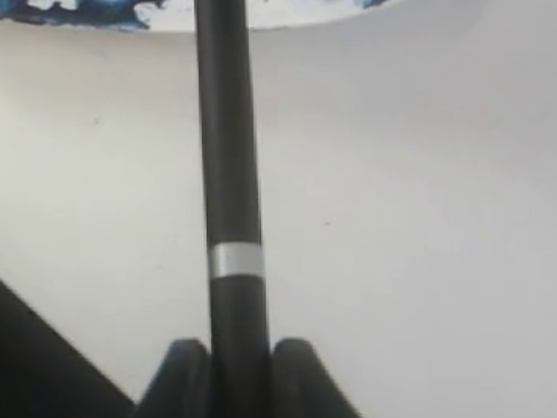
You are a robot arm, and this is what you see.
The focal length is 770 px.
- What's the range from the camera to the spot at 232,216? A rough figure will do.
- Approx. 12 centimeters.
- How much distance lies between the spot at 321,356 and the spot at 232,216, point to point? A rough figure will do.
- Approx. 17 centimeters.
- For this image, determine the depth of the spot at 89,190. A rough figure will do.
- Approx. 28 centimeters.
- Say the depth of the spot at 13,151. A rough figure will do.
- Approx. 29 centimeters.
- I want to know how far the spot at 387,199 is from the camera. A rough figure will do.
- Approx. 27 centimeters.
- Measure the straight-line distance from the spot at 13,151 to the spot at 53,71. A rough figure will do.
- Approx. 3 centimeters.
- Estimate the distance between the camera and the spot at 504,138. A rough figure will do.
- Approx. 26 centimeters.
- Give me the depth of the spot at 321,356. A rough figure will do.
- Approx. 27 centimeters.
